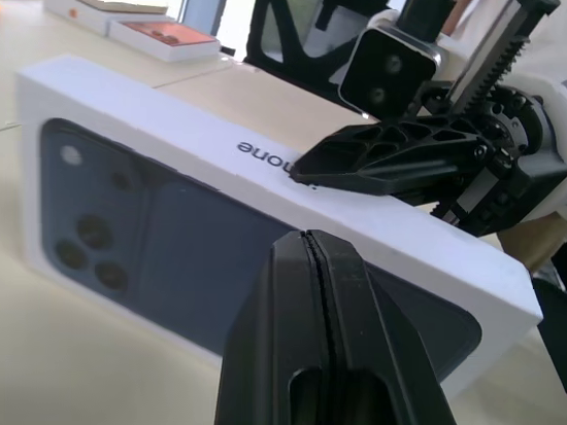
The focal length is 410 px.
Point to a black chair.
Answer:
[310, 12]

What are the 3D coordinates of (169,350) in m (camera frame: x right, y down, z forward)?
(-0.047, 0.057, 0.167)

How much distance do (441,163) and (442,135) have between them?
11 mm

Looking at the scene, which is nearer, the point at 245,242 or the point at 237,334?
the point at 237,334

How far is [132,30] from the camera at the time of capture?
18.76 inches

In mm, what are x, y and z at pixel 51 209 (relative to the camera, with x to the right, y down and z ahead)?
(-87, -1, 147)

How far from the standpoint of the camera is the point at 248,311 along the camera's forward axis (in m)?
0.068

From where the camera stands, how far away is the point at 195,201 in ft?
0.426

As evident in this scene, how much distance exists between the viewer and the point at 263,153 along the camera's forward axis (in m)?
0.134

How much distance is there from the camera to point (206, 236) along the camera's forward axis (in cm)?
13.5

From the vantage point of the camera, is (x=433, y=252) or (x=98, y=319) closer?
(x=433, y=252)

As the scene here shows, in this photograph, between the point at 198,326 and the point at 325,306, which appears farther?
the point at 198,326

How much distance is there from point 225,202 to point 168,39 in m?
0.447

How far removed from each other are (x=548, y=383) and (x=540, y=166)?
181 mm

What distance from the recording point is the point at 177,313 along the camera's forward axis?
0.158 m

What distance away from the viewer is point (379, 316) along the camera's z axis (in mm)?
65

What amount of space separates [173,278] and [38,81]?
0.079 meters

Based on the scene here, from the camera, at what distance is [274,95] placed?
56.1 centimetres
